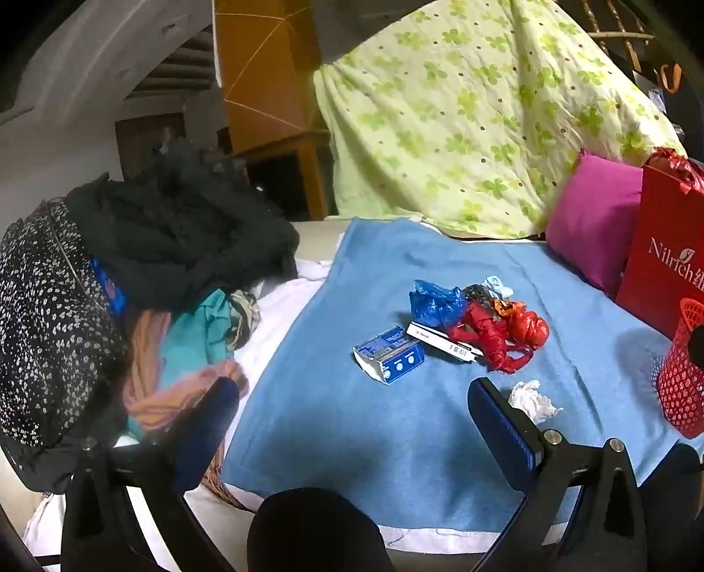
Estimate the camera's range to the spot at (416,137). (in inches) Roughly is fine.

approx. 37 in

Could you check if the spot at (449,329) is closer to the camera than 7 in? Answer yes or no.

no

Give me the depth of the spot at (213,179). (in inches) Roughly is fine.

approx. 24 in

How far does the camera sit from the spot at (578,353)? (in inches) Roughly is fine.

approx. 12 in

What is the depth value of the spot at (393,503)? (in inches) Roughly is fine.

approx. 9 in

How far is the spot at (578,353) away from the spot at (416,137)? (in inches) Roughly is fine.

approx. 40 in

